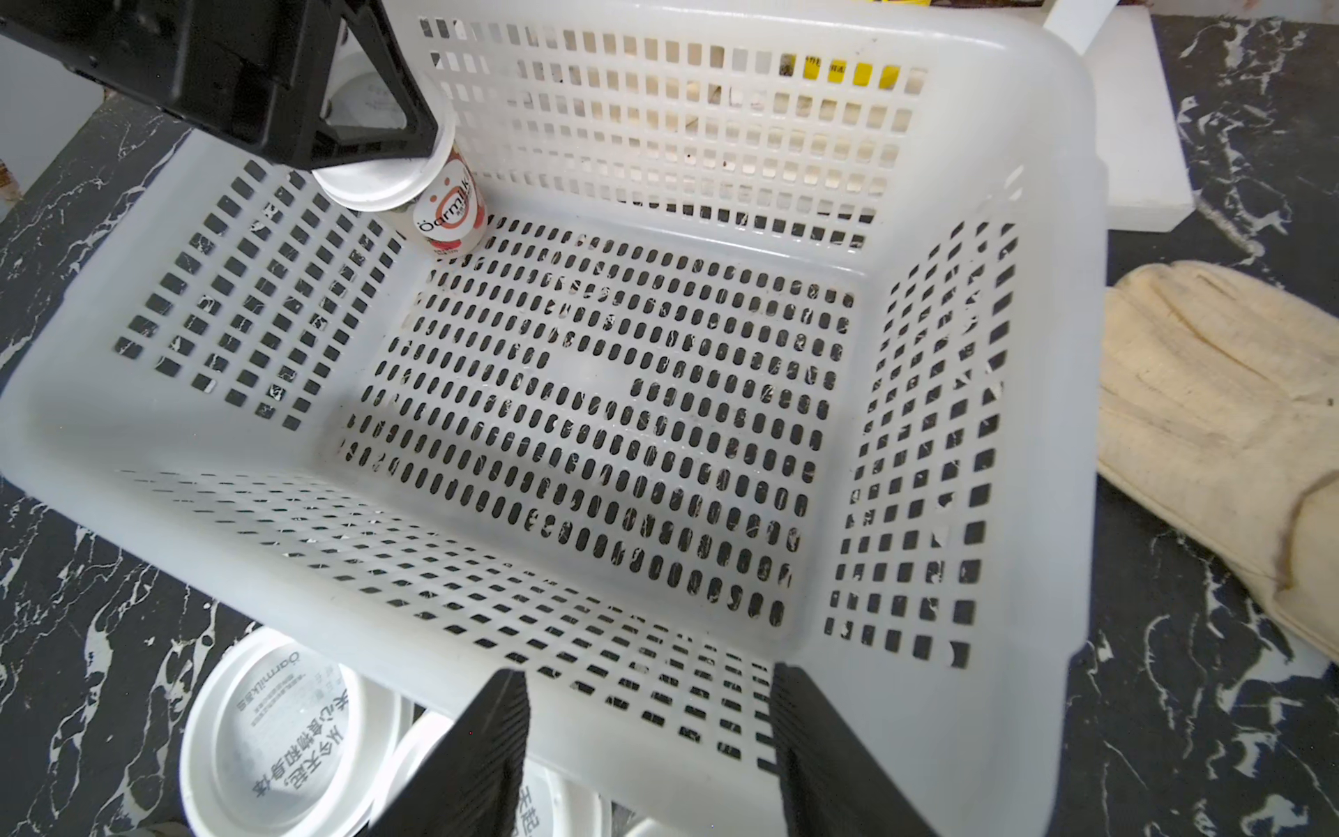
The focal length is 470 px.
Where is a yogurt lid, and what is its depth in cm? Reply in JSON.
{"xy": [295, 730], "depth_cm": 15.6}
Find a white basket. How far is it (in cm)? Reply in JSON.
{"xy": [648, 451], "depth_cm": 24.5}
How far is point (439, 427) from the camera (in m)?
0.26
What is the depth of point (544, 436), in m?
0.25
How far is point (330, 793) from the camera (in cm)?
14.1
